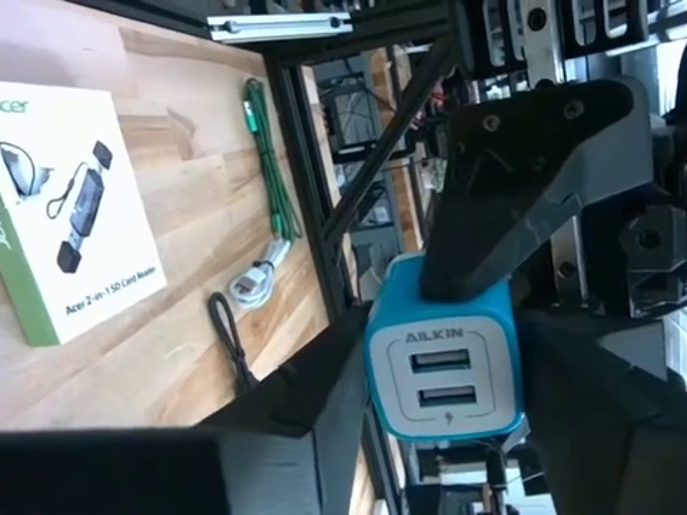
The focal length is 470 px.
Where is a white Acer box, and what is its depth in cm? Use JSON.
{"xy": [57, 202], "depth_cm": 21.5}
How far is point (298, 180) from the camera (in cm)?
55.5
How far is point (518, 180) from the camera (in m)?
0.14
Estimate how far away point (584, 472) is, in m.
0.07
